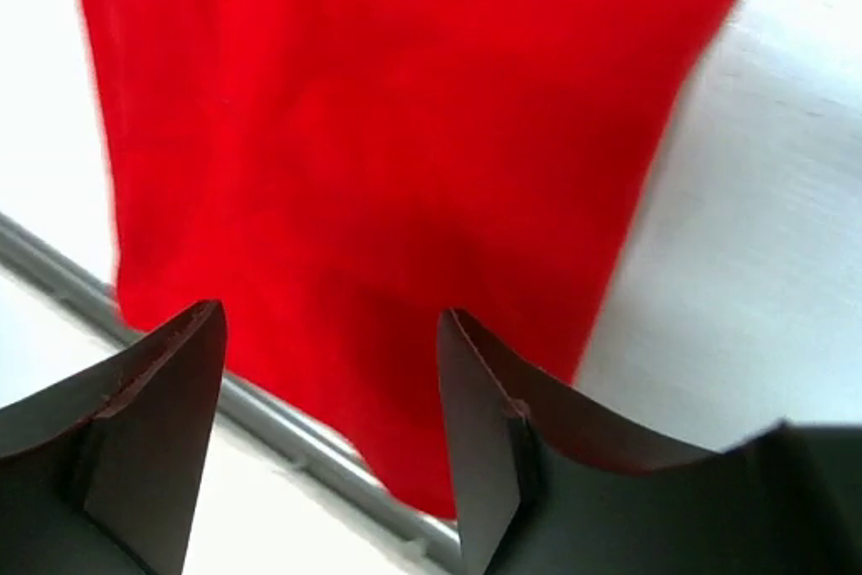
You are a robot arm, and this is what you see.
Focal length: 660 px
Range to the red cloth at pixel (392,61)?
I'd estimate 16.7 cm.
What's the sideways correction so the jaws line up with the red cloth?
Maybe 1.5 cm to the right.
